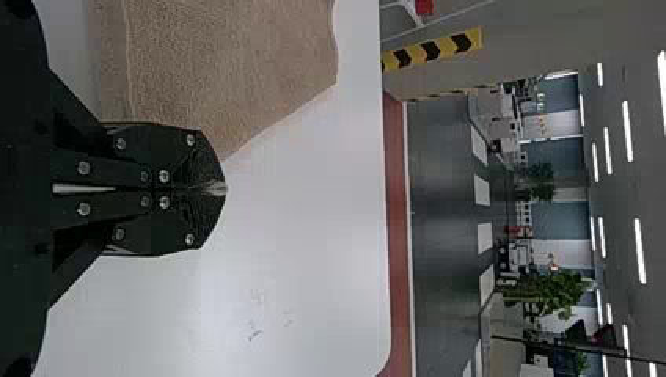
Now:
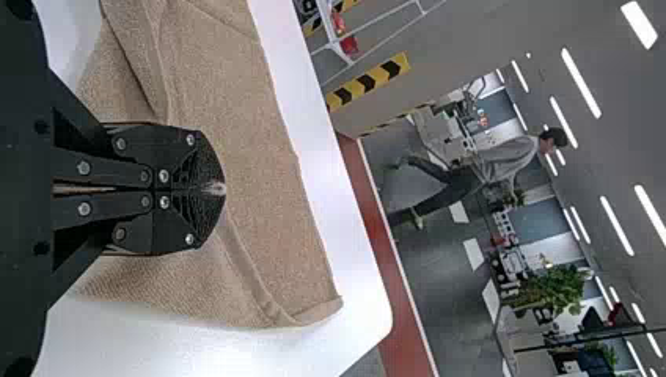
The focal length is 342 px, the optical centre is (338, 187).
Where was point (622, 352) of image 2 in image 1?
[595, 366]
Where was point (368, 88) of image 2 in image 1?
[430, 57]
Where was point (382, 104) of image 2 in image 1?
[440, 76]
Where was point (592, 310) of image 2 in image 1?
[581, 323]
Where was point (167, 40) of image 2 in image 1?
[240, 91]
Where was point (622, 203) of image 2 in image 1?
[656, 235]
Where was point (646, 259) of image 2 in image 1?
[656, 294]
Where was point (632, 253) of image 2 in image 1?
[644, 282]
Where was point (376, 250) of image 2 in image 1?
[390, 219]
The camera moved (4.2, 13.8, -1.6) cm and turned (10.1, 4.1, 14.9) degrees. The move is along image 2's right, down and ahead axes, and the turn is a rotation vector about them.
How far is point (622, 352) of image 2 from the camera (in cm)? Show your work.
Same point in image 1: (595, 366)
Lens distortion: small
With the camera's turn undone = (595, 366) rotated by (-10.1, -4.1, -14.9) degrees = (626, 361)
Disparity in y = 361 − 352 = 9 px, too small to triangulate
Depth by eye ≈ 976.1 cm
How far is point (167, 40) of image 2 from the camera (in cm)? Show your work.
Same point in image 1: (240, 91)
Lens distortion: small
With the camera's turn undone = (240, 91) rotated by (-10.1, -4.1, -14.9) degrees = (202, 183)
Disparity in y = 183 − 40 = 143 px
Pixels from centre = 183 − 187 = -4 px
Depth = (focal length × move down − pixels from centre × move ahead) / disparity = (342 × 13.8 − (-4) × (-1.6)) / 143 = (4719.6 − 6.4) / 143 = 4713.2 / 143 = 33.0 cm
